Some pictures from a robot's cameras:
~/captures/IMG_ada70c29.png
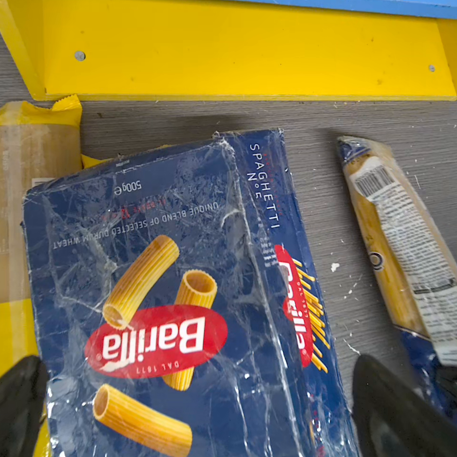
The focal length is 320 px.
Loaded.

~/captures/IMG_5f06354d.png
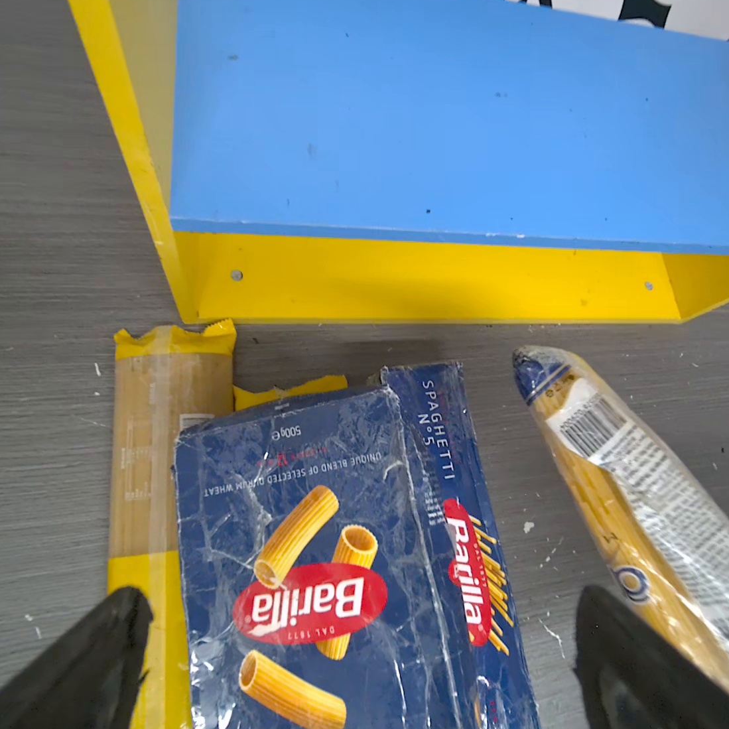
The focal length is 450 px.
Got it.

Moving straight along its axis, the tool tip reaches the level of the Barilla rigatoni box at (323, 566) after 10.9 cm.
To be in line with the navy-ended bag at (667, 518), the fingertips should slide 16.2 cm to the right.
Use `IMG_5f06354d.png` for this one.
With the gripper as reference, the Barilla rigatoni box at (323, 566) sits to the left.
